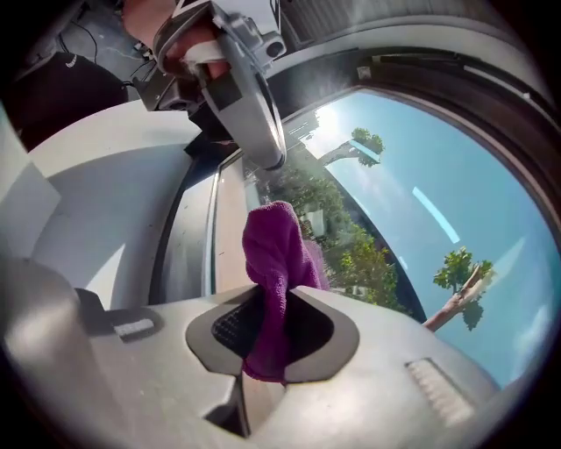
The point at column 236, row 156 vs the purple cloth at column 273, row 262, which is nearer the lens? Reply in plain English. Answer: In the comparison between the point at column 236, row 156 and the purple cloth at column 273, row 262, the closer to the camera is the purple cloth at column 273, row 262.
From this vantage point, how far off is the point at column 275, row 287? Reply in plain English. Answer: In camera coordinates, the point at column 275, row 287 has a depth of 0.090 meters.
distance the point at column 355, row 333 and the point at column 314, row 102
Reply in plain English. Answer: Between the point at column 355, row 333 and the point at column 314, row 102, the distance is 0.514 meters.
The point at column 274, row 274 is it farther from camera than the point at column 308, row 328? Answer yes or no. Answer: Yes.
Ranking the point at column 355, row 333 and the point at column 230, row 153 by distance from the camera, which comes out farther? Reply in plain English. Answer: In this photo, of the point at column 355, row 333 and the point at column 230, row 153, the more distant one is the point at column 230, row 153.
What's the distance to the point at column 314, row 102 from the camera position? Reply in plain English. Answer: The z-distance from the camera to the point at column 314, row 102 is 0.327 meters.
